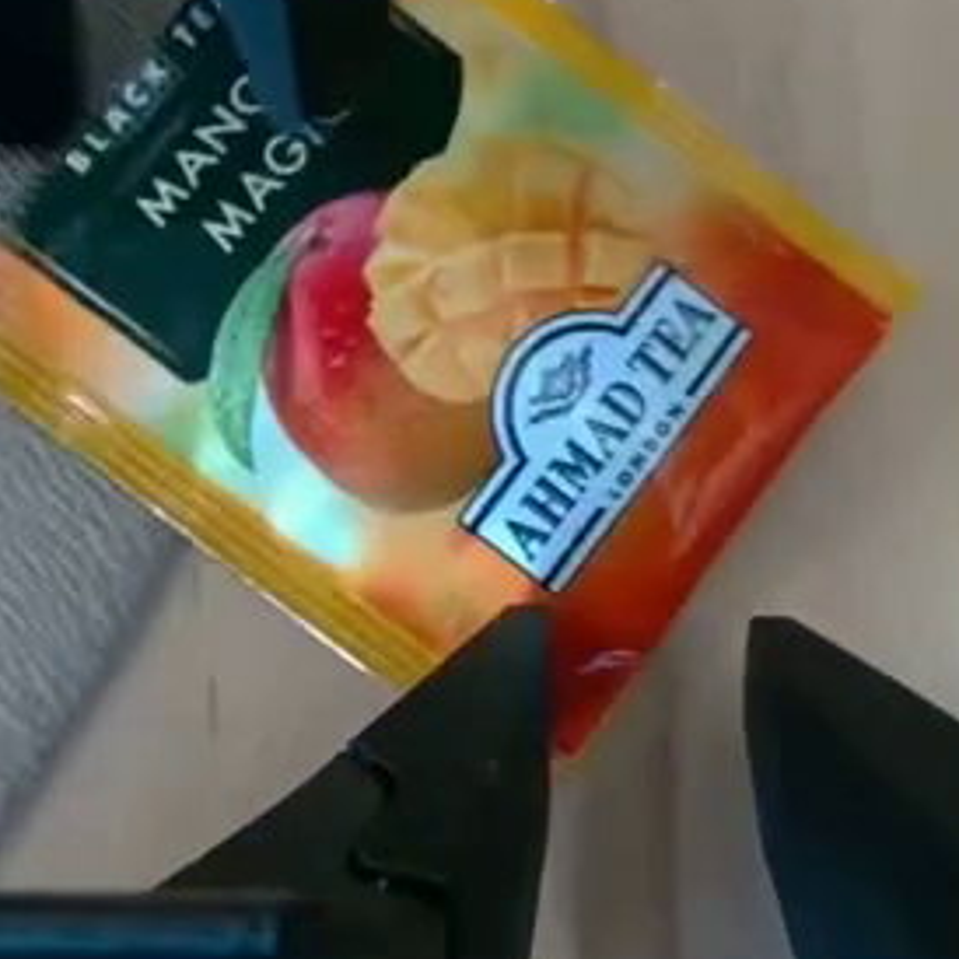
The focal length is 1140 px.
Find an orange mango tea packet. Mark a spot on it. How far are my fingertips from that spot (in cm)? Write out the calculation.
Where the fingertips would meet: pixel (670, 675), depth ≈ 11.0 cm
Orange mango tea packet: pixel (453, 330), depth ≈ 10.9 cm
Forward = object depth - fingertip depth = 10.9 - 11.0 = -0.1 cm
Right of the fingertips ≈ -2.1 cm
Down from the fingertips ≈ -3.3 cm
Straight-line distance = √(forward² + right² + down²) = √((-0.1)² + (-2.1)² + (-3.3)²) = 3.9 cm
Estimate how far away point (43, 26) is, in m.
0.114
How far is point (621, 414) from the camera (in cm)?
11.0
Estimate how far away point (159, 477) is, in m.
0.105
